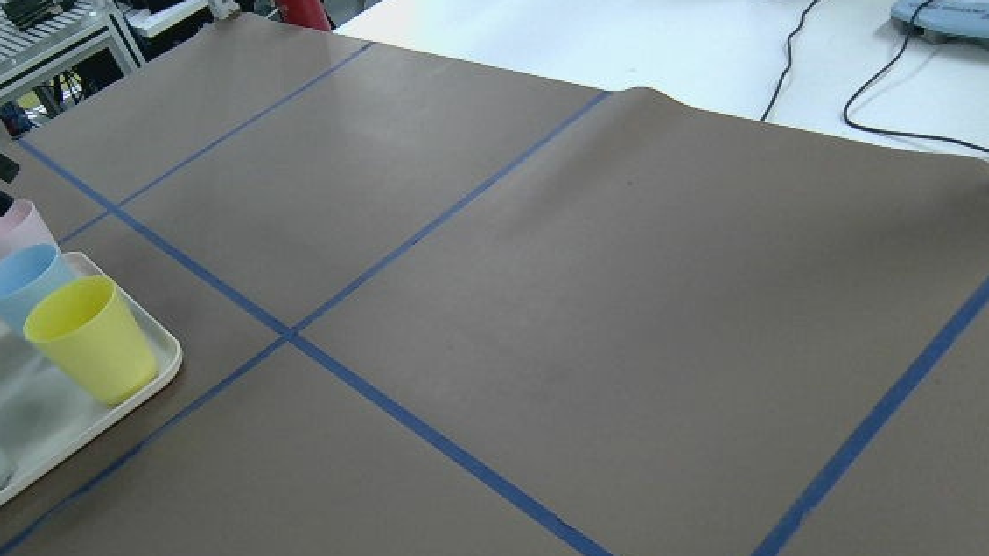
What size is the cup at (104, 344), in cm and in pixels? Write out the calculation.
Physical span ≈ 9.9 cm
Edge pixels: (53, 294), (144, 384)
Span in the image = sqrt((144 - 53)^2 + (384 - 294)^2) = 128 px
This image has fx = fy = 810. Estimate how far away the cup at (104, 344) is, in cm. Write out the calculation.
Distance from the camera = focal length * physical span / span in the image = 810 * 9.9 / 128 = 62.6 cm
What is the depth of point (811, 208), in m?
0.585
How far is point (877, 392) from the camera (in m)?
0.459
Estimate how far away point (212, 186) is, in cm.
89.7
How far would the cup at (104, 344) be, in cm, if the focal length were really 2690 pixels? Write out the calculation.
Distance from the camera = focal length * physical span / span in the image = 2690 * 9.9 / 128 = 208.1 cm
